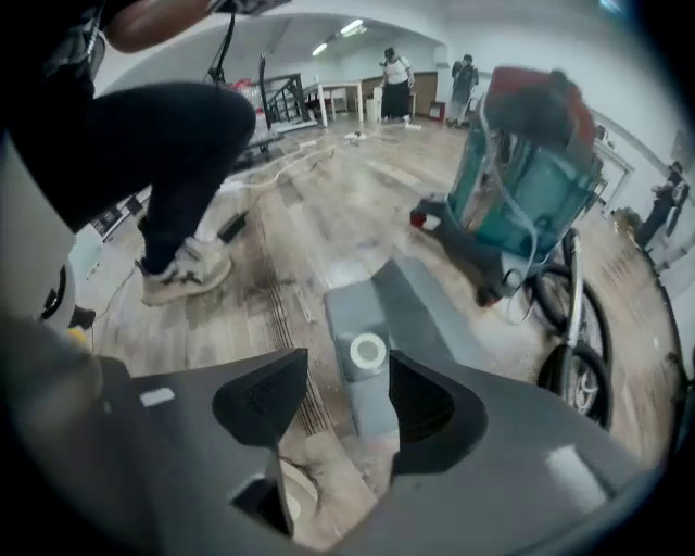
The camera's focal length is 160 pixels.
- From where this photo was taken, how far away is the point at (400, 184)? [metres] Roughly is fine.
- 0.64 m
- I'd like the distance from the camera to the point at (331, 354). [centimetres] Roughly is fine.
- 26 cm
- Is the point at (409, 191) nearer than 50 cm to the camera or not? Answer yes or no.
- No
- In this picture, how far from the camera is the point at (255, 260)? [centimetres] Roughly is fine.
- 42 cm
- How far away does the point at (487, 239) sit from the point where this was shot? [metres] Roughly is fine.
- 0.29 m
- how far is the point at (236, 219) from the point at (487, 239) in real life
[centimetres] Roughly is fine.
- 73 cm
